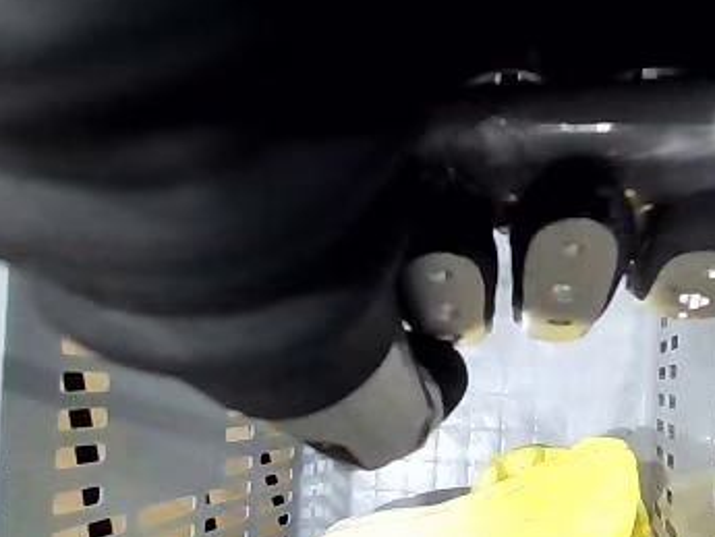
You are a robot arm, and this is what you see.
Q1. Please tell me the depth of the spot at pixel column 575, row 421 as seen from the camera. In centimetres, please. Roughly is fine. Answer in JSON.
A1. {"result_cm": 33}

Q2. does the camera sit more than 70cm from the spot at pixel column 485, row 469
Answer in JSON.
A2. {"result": false}

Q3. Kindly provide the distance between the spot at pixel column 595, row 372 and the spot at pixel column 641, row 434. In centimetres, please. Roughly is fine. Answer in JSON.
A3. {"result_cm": 4}

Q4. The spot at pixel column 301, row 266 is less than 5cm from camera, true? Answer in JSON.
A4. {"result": false}

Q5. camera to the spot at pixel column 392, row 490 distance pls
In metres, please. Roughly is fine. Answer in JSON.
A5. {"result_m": 0.36}

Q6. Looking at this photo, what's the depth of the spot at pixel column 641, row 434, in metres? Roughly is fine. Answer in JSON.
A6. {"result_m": 0.31}

